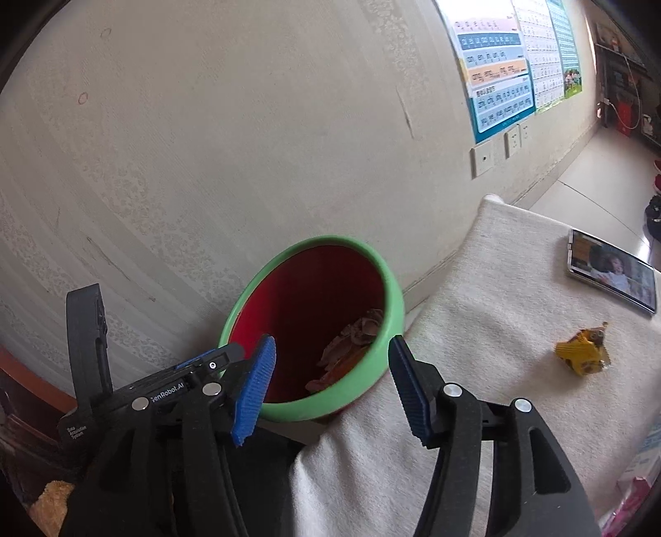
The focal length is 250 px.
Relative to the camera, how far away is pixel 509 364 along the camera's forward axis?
0.596 ft

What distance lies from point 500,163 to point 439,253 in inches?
13.29

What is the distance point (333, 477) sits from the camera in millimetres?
185

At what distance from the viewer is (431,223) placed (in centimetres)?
58.5

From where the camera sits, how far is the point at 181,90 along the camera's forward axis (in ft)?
0.762

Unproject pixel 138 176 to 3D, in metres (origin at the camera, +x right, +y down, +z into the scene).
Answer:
(-0.288, -0.154, 0.275)

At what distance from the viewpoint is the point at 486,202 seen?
304mm

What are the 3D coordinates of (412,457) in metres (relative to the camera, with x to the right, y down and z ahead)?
(0.070, 0.153, 0.172)

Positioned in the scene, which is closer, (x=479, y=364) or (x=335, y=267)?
(x=479, y=364)

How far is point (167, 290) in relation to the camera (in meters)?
0.407

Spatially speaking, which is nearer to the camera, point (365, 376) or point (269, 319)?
point (365, 376)

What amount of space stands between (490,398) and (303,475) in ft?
0.620

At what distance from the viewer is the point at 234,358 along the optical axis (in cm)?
19.7

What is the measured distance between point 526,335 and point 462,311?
7.4cm

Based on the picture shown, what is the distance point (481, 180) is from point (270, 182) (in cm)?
55.3

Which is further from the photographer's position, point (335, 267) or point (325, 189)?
point (325, 189)

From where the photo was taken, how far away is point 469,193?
1.892 ft

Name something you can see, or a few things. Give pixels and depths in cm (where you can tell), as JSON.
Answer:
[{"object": "white cloth", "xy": [496, 322], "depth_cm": 20.8}, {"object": "phone", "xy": [612, 277]}]
